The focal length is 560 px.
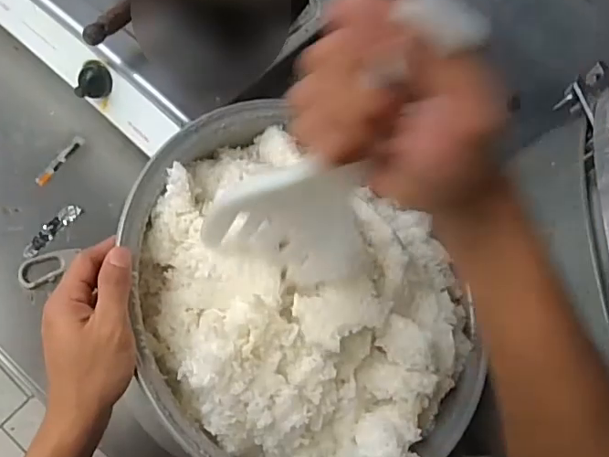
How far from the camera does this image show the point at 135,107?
61.6 cm

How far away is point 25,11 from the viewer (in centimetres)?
58.7

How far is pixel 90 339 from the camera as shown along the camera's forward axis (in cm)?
33.3

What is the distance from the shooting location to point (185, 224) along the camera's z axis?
426 millimetres

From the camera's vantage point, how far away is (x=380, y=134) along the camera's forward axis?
0.234 m

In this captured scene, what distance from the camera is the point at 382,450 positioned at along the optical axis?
0.386 meters

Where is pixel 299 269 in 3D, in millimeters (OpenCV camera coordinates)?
(-4, 30, 406)

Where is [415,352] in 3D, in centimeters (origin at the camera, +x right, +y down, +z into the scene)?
(8.6, 9.0, 41.1)

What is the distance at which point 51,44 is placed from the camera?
1.982ft

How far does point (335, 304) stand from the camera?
40.0cm

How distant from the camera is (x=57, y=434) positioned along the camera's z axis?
32.2cm

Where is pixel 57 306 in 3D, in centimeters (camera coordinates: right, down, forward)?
(-16.3, 5.1, 34.5)

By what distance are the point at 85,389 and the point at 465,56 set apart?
0.951ft
